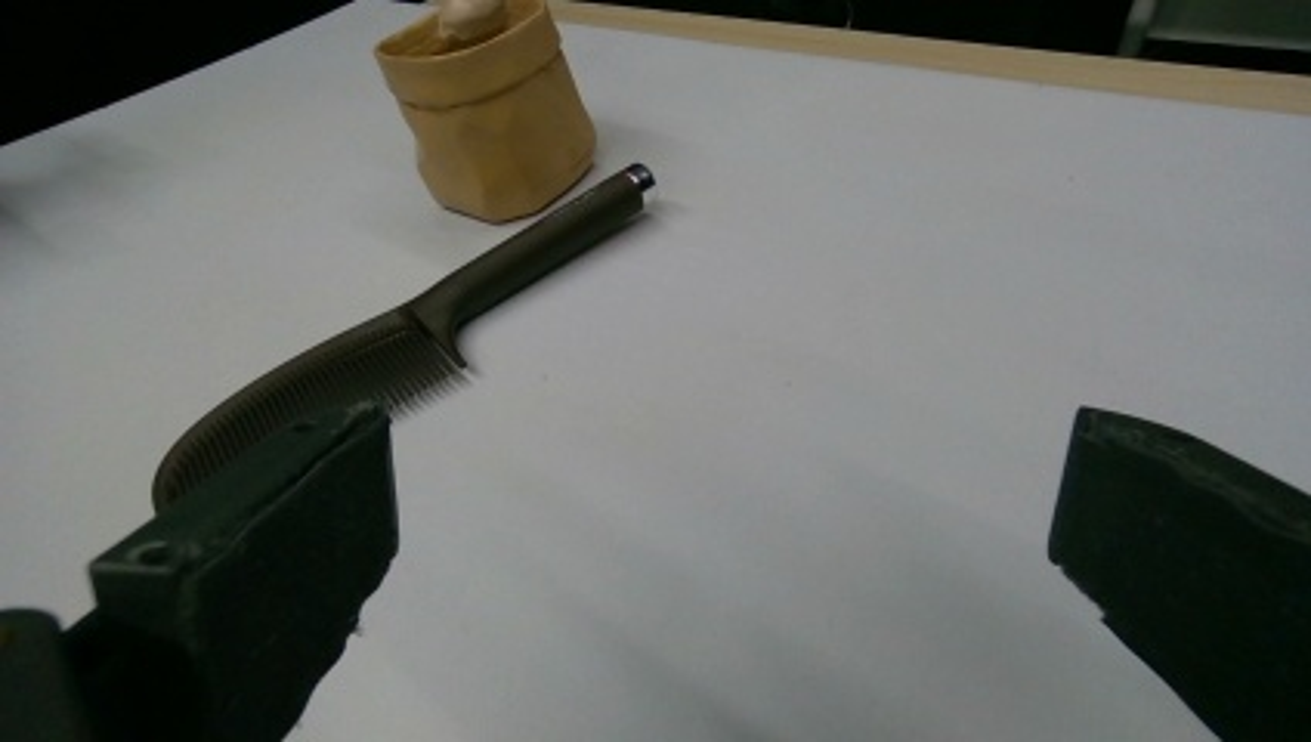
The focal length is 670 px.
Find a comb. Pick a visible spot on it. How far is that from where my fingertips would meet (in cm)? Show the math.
Where the fingertips would meet: at (707, 410), depth ≈ 11.2 cm
Comb: at (418, 332), depth ≈ 25.0 cm
Ahead = object depth - fingertip depth = 25.0 - 11.2 = 13.8 cm
Right of the fingertips ≈ -9.6 cm
Down from the fingertips ≈ -2.1 cm
Straight-line distance = sqrt(ahead^2 + right^2 + down^2) = sqrt(13.8^2 + (-9.6)^2 + (-2.1)^2) = 16.9 cm
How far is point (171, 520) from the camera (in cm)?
6.1
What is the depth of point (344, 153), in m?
0.40
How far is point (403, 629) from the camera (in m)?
0.18
